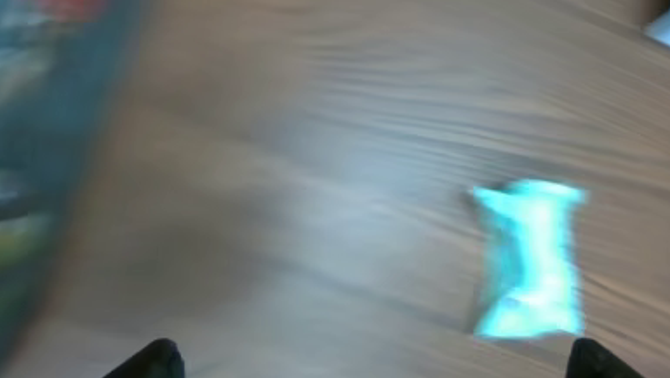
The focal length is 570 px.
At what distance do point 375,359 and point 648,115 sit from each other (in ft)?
1.03

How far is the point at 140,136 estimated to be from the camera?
42.3cm

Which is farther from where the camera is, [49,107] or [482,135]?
[482,135]

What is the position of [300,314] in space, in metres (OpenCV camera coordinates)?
(-0.026, 0.096, 0.439)

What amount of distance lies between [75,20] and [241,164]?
153 mm

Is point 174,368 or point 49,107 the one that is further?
point 49,107

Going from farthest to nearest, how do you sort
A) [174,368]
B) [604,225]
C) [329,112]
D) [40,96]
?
1. [604,225]
2. [329,112]
3. [40,96]
4. [174,368]

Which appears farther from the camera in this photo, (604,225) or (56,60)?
(604,225)

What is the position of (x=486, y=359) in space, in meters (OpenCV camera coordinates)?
(0.124, 0.139, 0.459)

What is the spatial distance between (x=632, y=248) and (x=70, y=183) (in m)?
0.46

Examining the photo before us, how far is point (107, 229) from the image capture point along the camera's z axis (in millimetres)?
420

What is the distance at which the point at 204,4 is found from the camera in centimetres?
42.9

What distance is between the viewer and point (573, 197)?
1.538 ft

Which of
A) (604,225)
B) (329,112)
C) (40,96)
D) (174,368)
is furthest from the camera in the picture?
(604,225)

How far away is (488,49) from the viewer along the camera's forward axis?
1.506 ft

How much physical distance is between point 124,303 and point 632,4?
485mm

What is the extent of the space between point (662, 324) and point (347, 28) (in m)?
0.37

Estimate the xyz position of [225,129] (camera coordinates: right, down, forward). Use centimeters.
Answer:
(-8.2, -4.5, 43.1)

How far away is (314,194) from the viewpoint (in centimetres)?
44.0

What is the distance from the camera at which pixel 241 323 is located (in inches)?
17.05

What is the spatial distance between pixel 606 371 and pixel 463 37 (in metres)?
0.41

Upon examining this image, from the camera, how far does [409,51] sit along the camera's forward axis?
450 millimetres

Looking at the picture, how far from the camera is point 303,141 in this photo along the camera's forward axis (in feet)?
1.44
